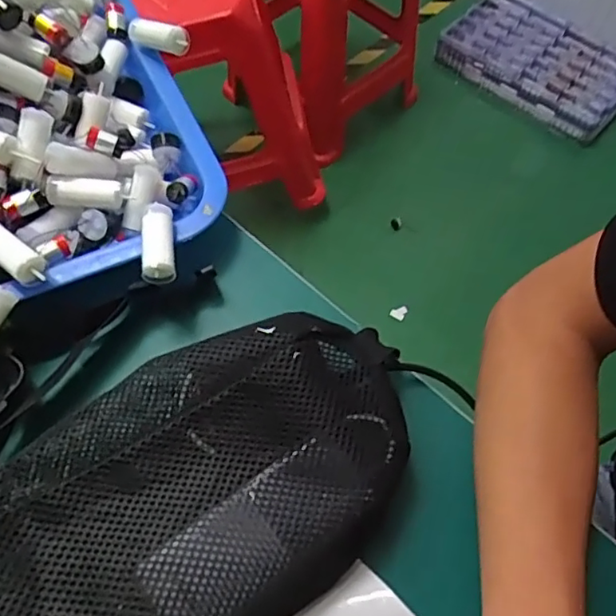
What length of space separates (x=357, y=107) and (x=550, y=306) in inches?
46.56

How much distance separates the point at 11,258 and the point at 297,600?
27.2cm

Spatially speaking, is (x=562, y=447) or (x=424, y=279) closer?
(x=562, y=447)

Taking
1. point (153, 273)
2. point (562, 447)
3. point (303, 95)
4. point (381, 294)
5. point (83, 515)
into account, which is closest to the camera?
point (83, 515)

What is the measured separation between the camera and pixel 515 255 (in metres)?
1.50

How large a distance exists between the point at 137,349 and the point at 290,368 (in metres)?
0.15

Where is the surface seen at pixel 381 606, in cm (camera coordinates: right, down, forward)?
(4.2, 17.3, 32.8)

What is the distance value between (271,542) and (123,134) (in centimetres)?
33.2

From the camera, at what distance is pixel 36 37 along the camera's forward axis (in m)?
0.46

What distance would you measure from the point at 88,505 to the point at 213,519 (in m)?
0.07

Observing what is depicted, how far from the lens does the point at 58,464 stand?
0.31 m

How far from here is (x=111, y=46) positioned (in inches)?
20.43

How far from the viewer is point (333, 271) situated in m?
1.46

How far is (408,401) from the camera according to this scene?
1.294 ft

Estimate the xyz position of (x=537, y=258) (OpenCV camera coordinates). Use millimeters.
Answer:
(609, -130, 1523)

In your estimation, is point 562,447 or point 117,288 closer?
point 562,447

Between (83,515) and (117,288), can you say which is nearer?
(83,515)

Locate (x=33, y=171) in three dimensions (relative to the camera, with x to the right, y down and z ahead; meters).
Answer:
(-0.191, -0.094, 0.411)

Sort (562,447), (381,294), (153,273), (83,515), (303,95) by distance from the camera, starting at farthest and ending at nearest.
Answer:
(381,294) > (303,95) > (153,273) > (562,447) > (83,515)

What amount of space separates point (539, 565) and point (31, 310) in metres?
0.35

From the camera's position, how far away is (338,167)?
1466mm

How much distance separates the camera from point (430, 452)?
14.44 inches

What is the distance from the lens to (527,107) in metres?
1.55
